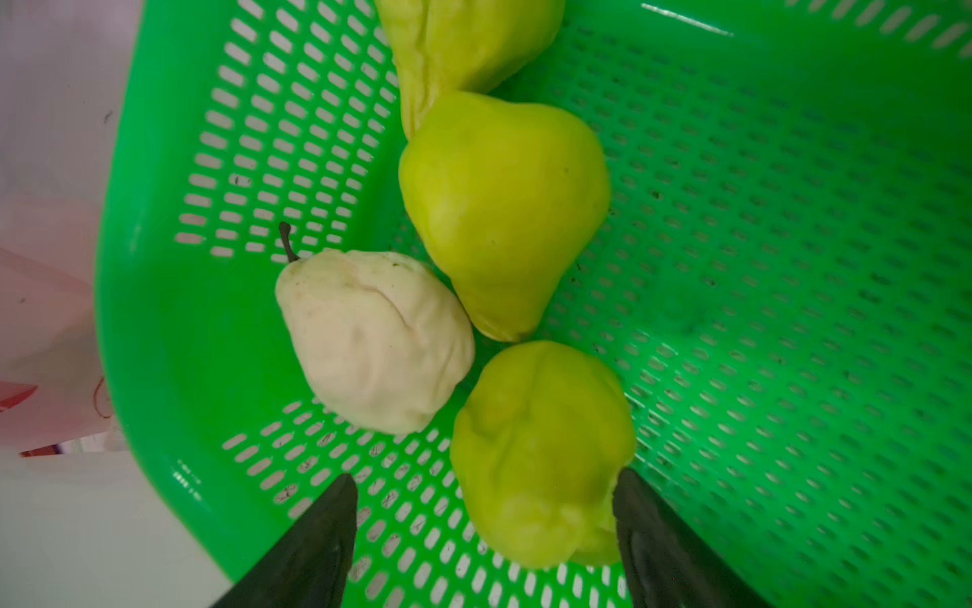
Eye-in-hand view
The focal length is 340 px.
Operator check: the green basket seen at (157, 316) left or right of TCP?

Looks like left.

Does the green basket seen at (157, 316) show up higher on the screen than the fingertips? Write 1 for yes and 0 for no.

1.

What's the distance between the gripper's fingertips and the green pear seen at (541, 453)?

The gap is 2.2 centimeters.

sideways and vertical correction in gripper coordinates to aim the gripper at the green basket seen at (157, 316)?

Move 12.4 centimeters to the left and 2.4 centimeters up.

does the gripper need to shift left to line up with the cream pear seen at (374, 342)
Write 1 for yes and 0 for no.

1

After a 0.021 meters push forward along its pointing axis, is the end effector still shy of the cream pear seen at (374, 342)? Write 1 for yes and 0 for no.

1

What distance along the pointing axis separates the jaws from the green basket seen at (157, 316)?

Something like 4.9 centimeters.

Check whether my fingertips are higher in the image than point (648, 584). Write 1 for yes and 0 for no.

1.

